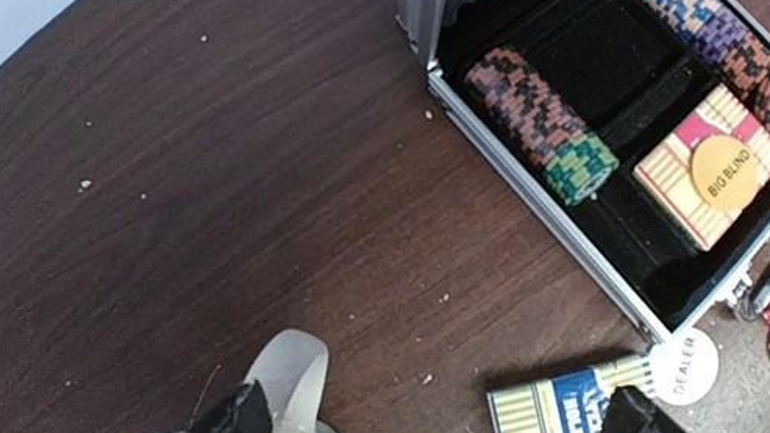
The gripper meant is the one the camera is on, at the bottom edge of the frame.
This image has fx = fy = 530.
Counting only the direction the gripper points, the red card pack at [691, 185] is ahead of the jaw tips by 18.5 centimetres.
With respect to the gripper tips, the lateral displacement of the red card pack at [691, 185] is 14.9 centimetres right.
